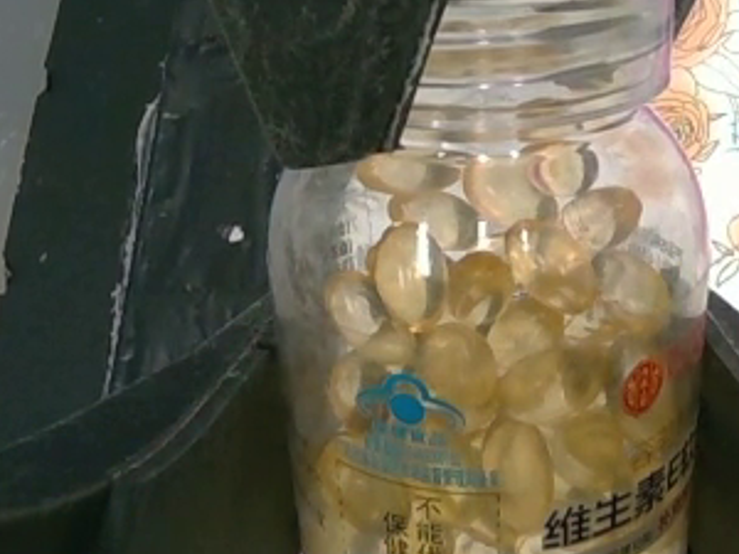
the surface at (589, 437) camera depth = 10 centimeters
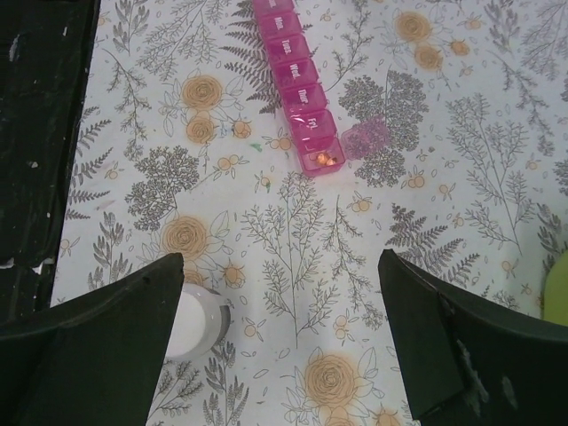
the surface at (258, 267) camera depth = 30 centimeters
